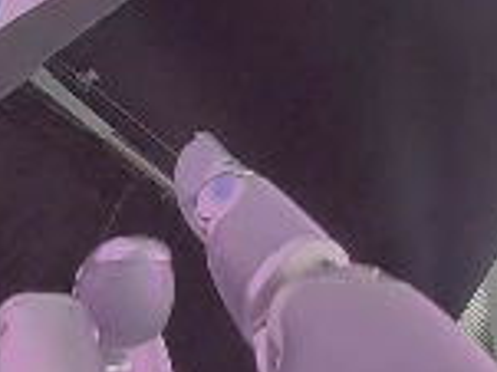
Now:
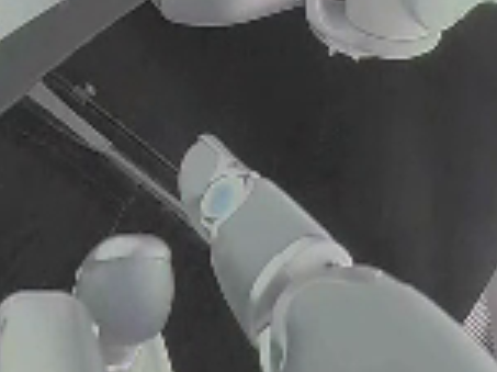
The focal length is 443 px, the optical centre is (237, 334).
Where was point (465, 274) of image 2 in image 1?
[464, 267]
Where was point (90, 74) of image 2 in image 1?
[92, 60]
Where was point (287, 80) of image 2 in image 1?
[289, 69]
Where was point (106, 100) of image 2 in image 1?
[108, 86]
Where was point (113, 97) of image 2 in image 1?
[115, 83]
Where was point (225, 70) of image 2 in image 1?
[227, 58]
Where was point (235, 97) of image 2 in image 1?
[236, 85]
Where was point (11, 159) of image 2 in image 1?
[13, 144]
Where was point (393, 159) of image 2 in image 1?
[393, 150]
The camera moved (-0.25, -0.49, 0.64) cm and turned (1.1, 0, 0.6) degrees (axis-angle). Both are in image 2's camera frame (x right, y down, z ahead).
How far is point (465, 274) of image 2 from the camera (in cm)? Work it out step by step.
In image 1: (464, 267)
Lens distortion: too large to triangulate
Estimated depth ≈ 126.5 cm
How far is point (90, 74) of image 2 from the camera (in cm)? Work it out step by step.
In image 1: (92, 60)
Lens distortion: too large to triangulate
Estimated depth ≈ 97.4 cm
